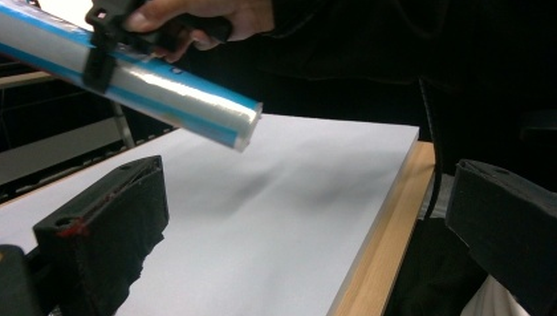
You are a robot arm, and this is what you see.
- Depth to the point at (125,11), please.
- Along the camera's viewing axis, the point at (125,11) is 25.8 centimeters out.
- Give the pixel coordinates of the roll.
- (150,85)
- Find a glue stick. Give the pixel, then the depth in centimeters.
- This photo doesn't show any glue stick.
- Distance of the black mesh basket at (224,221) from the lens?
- I can't answer that: there isn't a black mesh basket in the photo.
